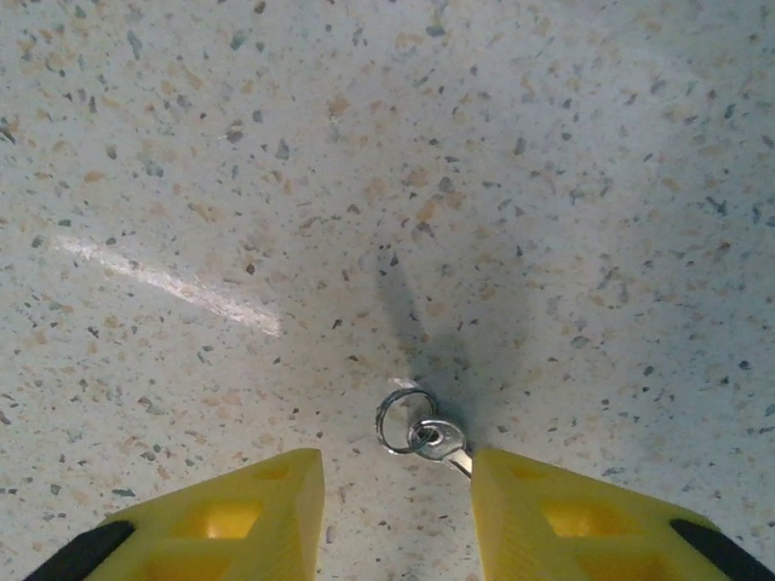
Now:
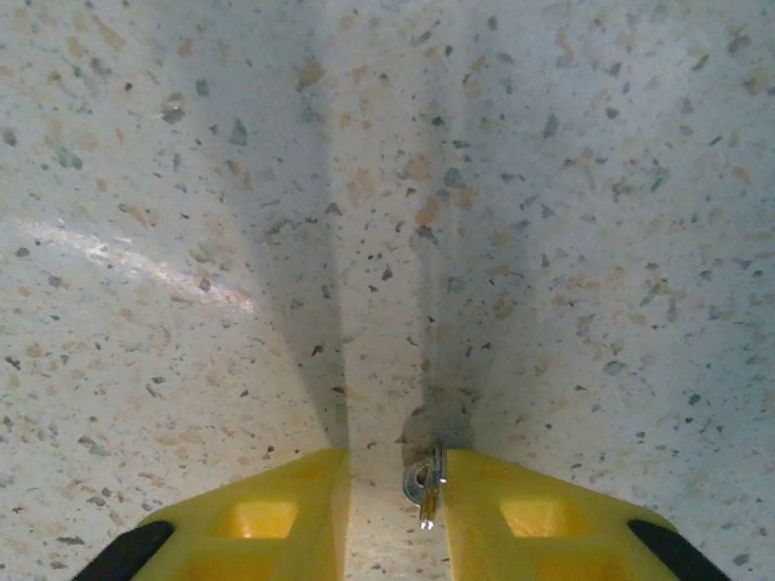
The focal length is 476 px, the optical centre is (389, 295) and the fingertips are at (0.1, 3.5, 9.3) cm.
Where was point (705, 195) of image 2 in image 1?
[643, 200]
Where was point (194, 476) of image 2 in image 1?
[231, 434]
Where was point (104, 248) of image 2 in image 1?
[174, 238]
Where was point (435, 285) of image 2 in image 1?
[432, 270]
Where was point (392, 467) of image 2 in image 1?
[398, 428]
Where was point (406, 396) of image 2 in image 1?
[408, 364]
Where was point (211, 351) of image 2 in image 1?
[251, 324]
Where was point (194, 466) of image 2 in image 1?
[231, 425]
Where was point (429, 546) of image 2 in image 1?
[428, 503]
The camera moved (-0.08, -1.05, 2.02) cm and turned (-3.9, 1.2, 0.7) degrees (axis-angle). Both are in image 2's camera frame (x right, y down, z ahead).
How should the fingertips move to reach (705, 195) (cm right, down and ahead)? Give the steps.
Match in image 1: (643, 200)
Lens distortion: small
Without the rotation = (643, 200) rotated by (3.9, -1.2, -0.7) degrees = (633, 164)
Disparity in x = 633 - 705 = -72 px
Pixels from centre = 633 - 389 = 244 px
Depth = (focal length × move right - pixels from centre × move ahead) / disparity = (476 × (-0.08) - 244 × 2.02) / (-72) = (-38.08 - 492.88) / (-72) = -530.96 / (-72) = 7.4 cm
Right of the camera = (x - centre x) × depth / focal length = (705 - 389) × 7.4 / 476 = 4.9 cm
Down from the camera = (y - centre y) × depth / focal length = (195 - 295) × 7.4 / 476 = -1.6 cm
From the fingertips = (right, down, depth) - fingertips = (4.9, -1.6, 7.4) - (0.1, 3.5, 9.3) = (4.8, -5.1, -1.9) cm
Is that point where the fingertips would close? no
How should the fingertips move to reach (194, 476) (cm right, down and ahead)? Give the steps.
Match in image 1: (231, 434)
Lens distortion: small
Without the rotation = (231, 434) rotated by (3.9, -1.2, -0.7) degrees = (224, 402)
Disparity in y = 402 - 476 = -74 px
Pixels from centre = 402 - 295 = 107 px
Depth = (focal length × move down - pixels from centre × move ahead) / disparity = (476 × (-1.05) - 107 × 2.02) / (-74) = (-499.8 - 216.14) / (-74) = -715.94 / (-74) = 9.7 cm
Right of the camera = (x - centre x) × depth / focal length = (194 - 389) × 9.7 / 476 = -4.0 cm
Down from the camera = (y - centre y) × depth / focal length = (476 - 295) × 9.7 / 476 = 3.7 cm
From the fingertips = (right, down, depth) - fingertips = (-4.0, 3.7, 9.7) - (0.1, 3.5, 9.3) = (-4.1, 0.2, 0.4) cm
Is that point where the fingertips would close? maybe
